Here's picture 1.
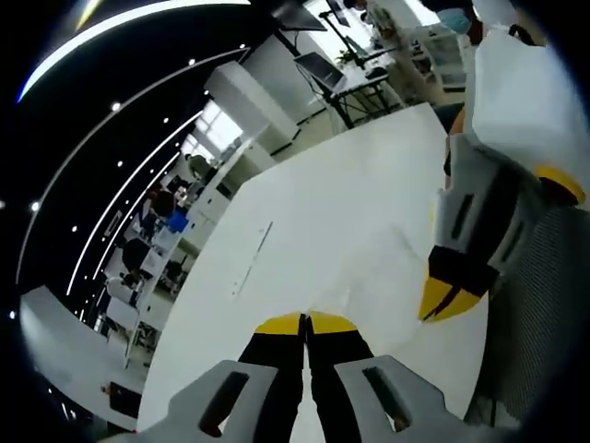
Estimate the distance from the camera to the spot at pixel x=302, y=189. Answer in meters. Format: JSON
{"value_m": 0.67}

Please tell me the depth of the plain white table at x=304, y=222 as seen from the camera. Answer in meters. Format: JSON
{"value_m": 0.54}

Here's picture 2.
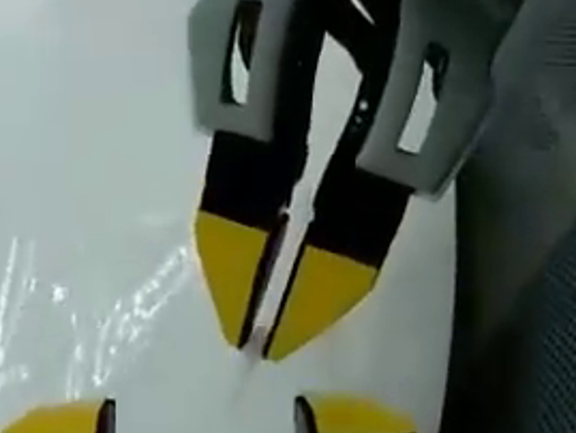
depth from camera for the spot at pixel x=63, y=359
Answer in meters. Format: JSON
{"value_m": 0.23}

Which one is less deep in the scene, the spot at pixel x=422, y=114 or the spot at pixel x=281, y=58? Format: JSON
{"value": "spot at pixel x=281, y=58"}

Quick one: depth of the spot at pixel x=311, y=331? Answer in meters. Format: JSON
{"value_m": 0.14}

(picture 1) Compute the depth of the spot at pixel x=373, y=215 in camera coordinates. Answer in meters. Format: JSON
{"value_m": 0.39}

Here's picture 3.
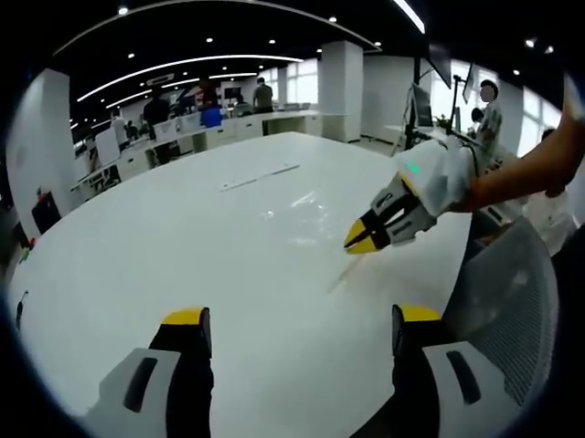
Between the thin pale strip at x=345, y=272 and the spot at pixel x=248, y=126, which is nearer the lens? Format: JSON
{"value": "thin pale strip at x=345, y=272"}

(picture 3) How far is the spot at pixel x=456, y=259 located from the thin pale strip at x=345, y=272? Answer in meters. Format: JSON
{"value_m": 0.24}

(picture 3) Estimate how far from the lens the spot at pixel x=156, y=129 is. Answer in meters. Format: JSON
{"value_m": 1.78}

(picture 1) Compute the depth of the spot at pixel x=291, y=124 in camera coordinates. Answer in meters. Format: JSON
{"value_m": 4.70}

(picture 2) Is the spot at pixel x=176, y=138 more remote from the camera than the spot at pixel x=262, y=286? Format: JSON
{"value": true}

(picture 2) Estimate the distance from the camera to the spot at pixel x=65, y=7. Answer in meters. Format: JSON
{"value_m": 0.57}

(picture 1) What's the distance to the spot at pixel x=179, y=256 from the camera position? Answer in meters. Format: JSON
{"value_m": 3.91}

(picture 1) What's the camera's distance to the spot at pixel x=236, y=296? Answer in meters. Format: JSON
{"value_m": 0.53}

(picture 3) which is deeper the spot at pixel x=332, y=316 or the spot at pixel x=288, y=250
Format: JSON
{"value": "spot at pixel x=288, y=250"}

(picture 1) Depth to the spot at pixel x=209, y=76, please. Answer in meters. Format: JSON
{"value_m": 3.64}

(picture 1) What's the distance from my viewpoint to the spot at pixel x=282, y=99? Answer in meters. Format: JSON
{"value_m": 4.62}

